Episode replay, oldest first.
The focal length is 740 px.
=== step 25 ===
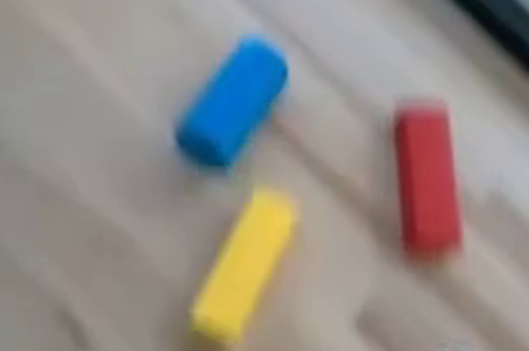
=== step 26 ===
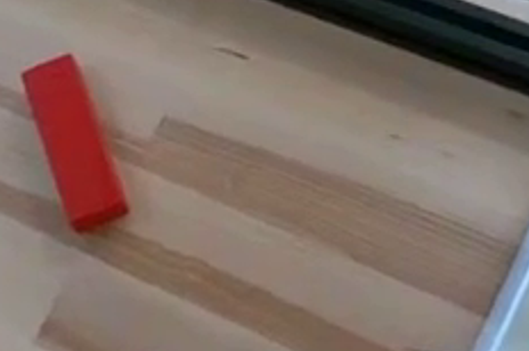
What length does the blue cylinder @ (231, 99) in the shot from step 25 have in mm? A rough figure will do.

72

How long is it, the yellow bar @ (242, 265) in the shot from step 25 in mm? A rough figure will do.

79

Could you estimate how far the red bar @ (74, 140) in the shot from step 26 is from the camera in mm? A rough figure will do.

319

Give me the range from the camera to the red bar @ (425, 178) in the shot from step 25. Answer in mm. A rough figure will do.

371

